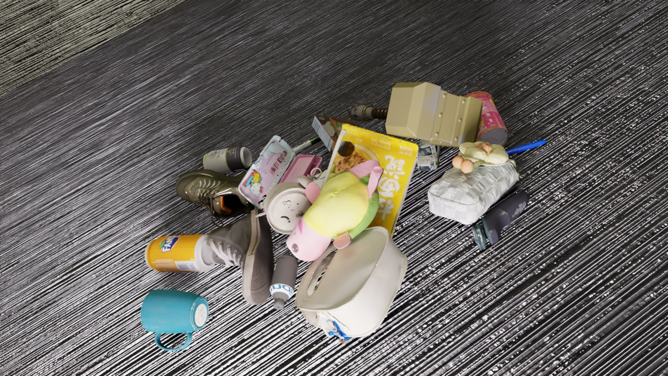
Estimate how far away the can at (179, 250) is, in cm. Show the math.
Edge pixels: (144, 253), (212, 253)
Actual size ≈ 14.5 cm
Apparent size = 212 − 144 = 68 px
Focal length ≈ 480 px
Distance = focal length × actual size / apparent size = 480 × 14.5 / 68 = 102.4 cm
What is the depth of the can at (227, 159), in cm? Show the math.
Edge pixels: (202, 165), (251, 156)
Actual size ≈ 13.0 cm
Apparent size = √((251 − 202)² + (165 − 156)²) = 50 px
Distance = focal length × actual size / apparent size = 480 × 13.0 / 50 = 124.8 cm
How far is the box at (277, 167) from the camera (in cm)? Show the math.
Edge pixels: (317, 136), (257, 208)
Actual size ≈ 21.5 cm
Apparent size = √((317 − 257)² + (208 − 136)²) = 94 px
Distance = focal length × actual size / apparent size = 480 × 21.5 / 94 = 109.8 cm
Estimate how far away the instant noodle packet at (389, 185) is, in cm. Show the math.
Edge pixels: (399, 138), (370, 226)
Actual size ≈ 18.4 cm
Apparent size = √((399 − 370)² + (226 − 138)²) = 93 px
Distance = focal length × actual size / apparent size = 480 × 18.4 / 93 = 95.0 cm
